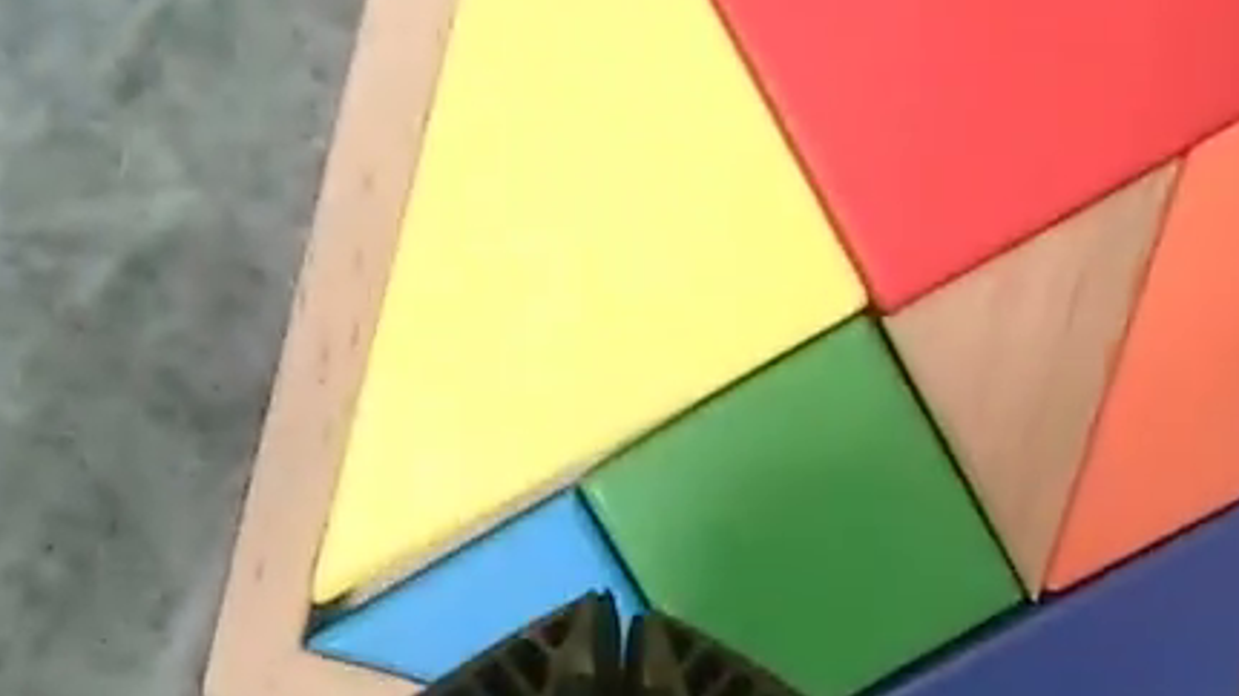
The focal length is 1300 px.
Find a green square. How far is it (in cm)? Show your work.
Location: (800, 519)
Endpoints: (722, 394), (881, 678)
Apparent span = √((881 − 722)² + (678 − 394)²) = 325 px
Real span ≈ 3.8 cm
Depth = focal length × real span ÷ apparent span = 1300 × 3.8 ÷ 325 = 15.2 cm
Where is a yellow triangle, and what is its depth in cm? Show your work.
Location: (616, 243)
Endpoints: (419, 164), (851, 274)
Apparent span = √((851 − 419)² + (274 − 164)²) = 446 px
Real span ≈ 5.0 cm
Depth = focal length × real span ÷ apparent span = 1300 × 5.0 ÷ 446 = 14.6 cm
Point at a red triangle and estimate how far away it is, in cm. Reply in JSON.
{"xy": [993, 21], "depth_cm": 14.3}
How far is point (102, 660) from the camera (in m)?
0.159
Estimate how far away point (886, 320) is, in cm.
14.7
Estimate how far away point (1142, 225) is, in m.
0.144
